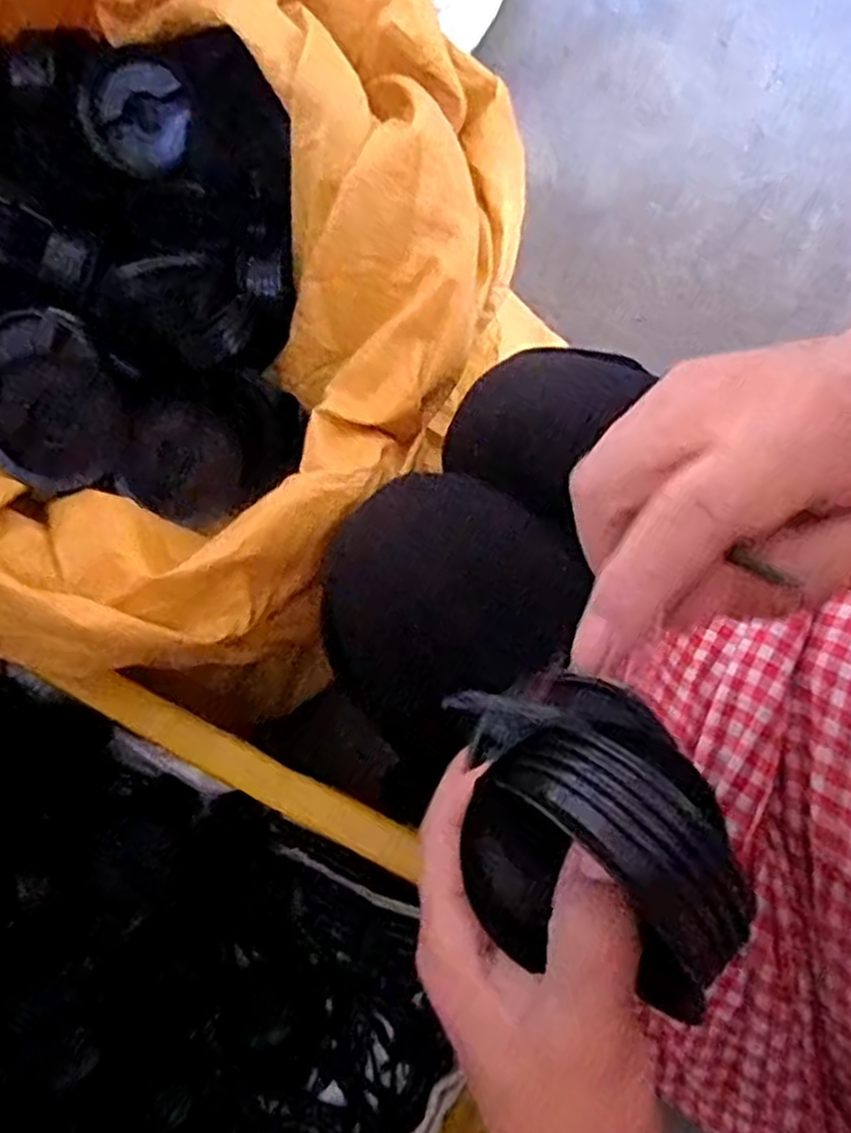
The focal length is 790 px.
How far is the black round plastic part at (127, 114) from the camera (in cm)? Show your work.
Edge pixels: (129, 50), (129, 175)
Real size ≈ 8.3 cm
Apparent size = 175 − 50 = 125 px
Distance from the camera = focal length × real size / apparent size = 790 × 8.3 / 125 = 52.5 cm
